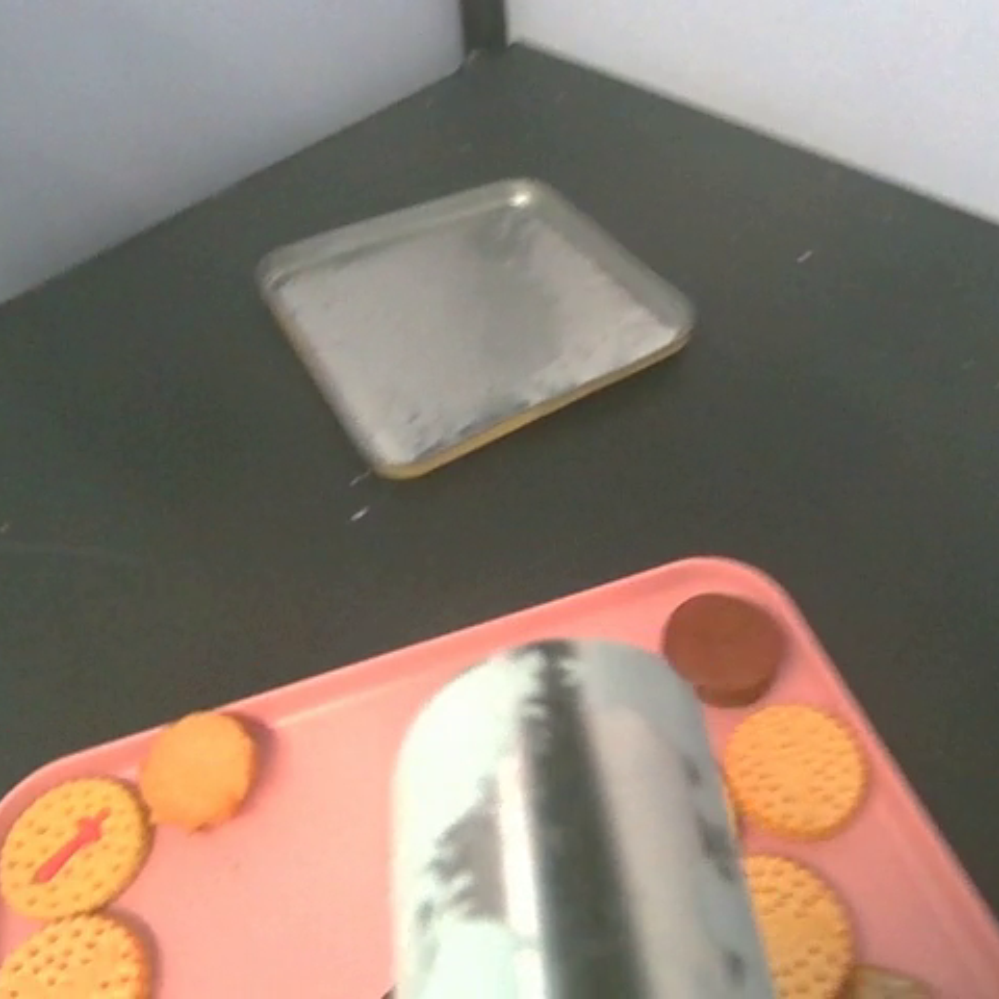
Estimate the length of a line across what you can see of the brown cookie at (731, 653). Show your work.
True span: about 4.5 cm
Opposite edges: (682, 604), (767, 689)
Span in the image = sqrt((767 - 682)^2 + (689 - 604)^2) = 120 px
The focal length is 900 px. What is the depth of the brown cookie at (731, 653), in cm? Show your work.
Depth = focal length * true span / span in the image = 900 * 4.5 / 120 = 33.8 cm
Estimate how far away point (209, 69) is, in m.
0.606
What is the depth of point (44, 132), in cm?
54.6
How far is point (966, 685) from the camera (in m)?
0.342
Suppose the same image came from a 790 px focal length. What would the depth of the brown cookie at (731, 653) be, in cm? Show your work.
Depth = focal length * true span / span in the image = 790 * 4.5 / 120 = 29.6 cm
